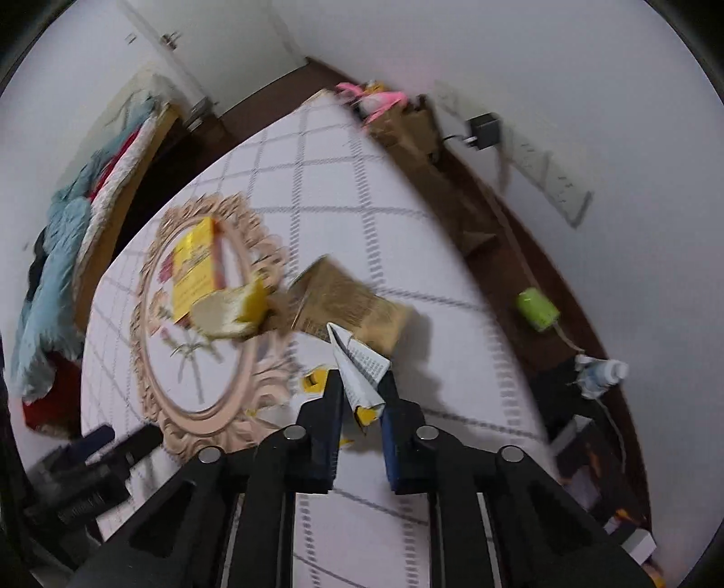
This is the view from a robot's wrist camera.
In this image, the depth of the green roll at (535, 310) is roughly 46.1 cm.
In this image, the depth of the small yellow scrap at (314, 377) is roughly 14.5 cm.
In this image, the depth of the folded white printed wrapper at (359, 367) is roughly 11.8 cm.
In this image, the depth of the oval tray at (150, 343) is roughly 22.4 cm.
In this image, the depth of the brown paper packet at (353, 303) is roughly 15.4 cm.
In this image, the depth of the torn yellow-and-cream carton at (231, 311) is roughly 16.6 cm.
